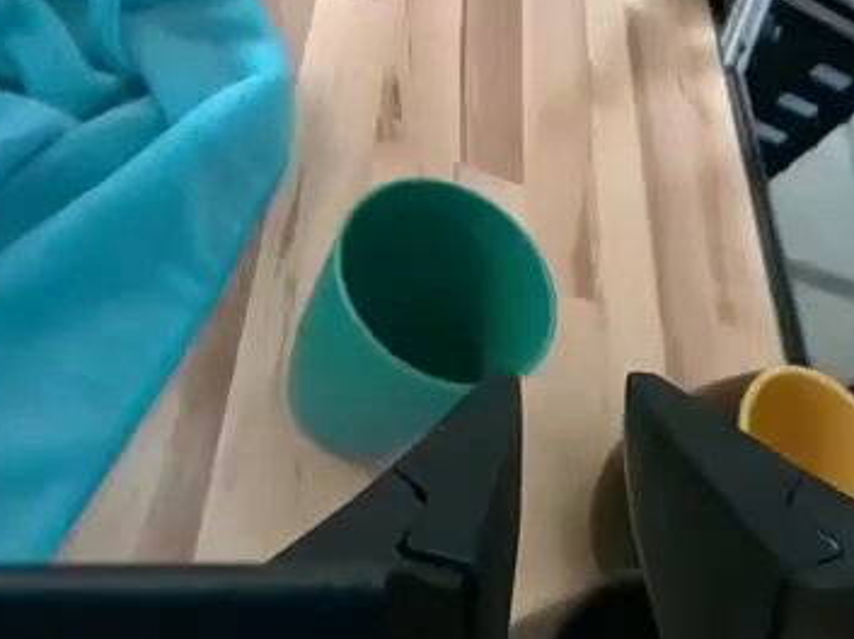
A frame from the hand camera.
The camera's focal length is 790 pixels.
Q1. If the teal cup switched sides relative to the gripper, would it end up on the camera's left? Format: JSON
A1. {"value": "no"}

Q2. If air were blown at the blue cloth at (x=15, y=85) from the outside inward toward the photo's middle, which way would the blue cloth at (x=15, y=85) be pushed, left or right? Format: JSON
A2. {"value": "right"}

